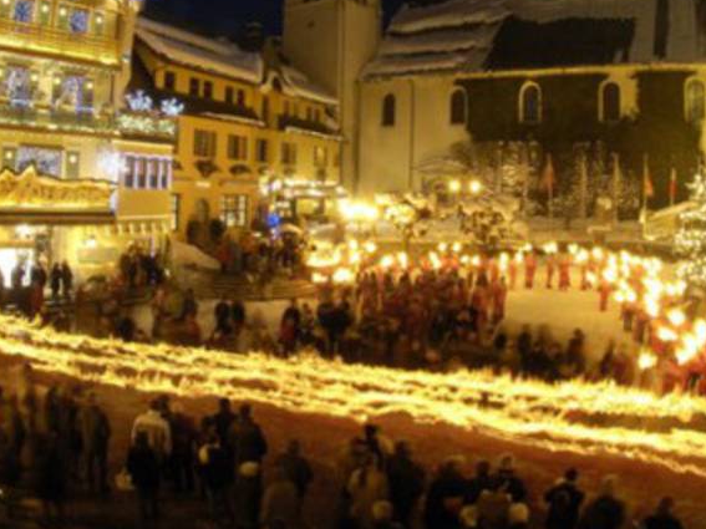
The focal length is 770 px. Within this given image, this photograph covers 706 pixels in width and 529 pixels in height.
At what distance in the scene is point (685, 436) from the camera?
42.2ft

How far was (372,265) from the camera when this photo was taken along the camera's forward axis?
92.8 feet

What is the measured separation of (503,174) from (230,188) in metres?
16.5

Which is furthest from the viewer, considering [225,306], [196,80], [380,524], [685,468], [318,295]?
[196,80]

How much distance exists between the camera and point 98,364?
1473 centimetres

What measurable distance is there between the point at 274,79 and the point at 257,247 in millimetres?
15925

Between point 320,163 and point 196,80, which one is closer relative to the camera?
point 196,80

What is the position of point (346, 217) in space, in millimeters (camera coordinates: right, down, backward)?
(-320, -2487, -40053)

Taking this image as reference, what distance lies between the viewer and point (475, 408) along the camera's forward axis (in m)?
13.6

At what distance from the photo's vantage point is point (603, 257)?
29.1 meters

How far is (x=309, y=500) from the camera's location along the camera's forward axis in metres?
11.0

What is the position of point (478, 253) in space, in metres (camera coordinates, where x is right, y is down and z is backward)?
(5.00, -0.46, -30.59)

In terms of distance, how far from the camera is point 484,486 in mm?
9084

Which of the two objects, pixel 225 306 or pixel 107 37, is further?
pixel 107 37

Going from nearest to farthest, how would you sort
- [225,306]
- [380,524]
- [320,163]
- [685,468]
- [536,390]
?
[380,524] < [685,468] < [536,390] < [225,306] < [320,163]

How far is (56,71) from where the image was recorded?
27.4 metres

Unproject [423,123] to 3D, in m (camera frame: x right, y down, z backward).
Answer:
(4.48, -8.88, -47.98)

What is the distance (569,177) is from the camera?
4361 centimetres

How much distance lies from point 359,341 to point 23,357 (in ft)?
24.7

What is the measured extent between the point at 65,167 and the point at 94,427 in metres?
19.1

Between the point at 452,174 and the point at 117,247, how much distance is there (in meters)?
23.4

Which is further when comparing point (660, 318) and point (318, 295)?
point (318, 295)

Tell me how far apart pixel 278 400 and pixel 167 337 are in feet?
15.5
